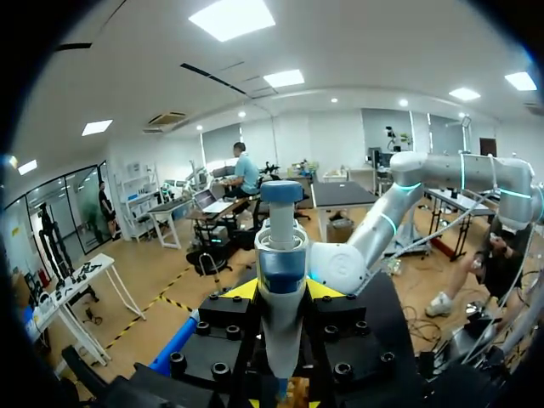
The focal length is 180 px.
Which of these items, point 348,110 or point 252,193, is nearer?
point 252,193

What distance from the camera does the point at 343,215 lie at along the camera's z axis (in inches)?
105.91

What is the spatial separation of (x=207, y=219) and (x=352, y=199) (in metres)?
1.593

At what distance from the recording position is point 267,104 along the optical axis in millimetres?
3686

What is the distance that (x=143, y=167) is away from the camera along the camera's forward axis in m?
3.644

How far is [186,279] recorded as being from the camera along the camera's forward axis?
2.010 meters

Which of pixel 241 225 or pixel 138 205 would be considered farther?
pixel 138 205

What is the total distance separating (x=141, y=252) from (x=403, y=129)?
7.304 m

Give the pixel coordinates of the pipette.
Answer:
(280, 246)

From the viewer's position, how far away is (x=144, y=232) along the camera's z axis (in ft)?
11.533

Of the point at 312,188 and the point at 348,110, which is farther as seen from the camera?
the point at 348,110

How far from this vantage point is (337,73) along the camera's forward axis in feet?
7.272

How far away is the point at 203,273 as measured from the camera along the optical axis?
131.5cm

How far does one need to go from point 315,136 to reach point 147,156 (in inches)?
187.15

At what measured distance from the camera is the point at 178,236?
11.058 feet

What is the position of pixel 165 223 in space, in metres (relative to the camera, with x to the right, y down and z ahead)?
(-3.047, 0.281, 4.080)

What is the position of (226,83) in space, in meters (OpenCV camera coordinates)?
(-0.877, -2.095, 2.291)

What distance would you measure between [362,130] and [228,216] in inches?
166.15
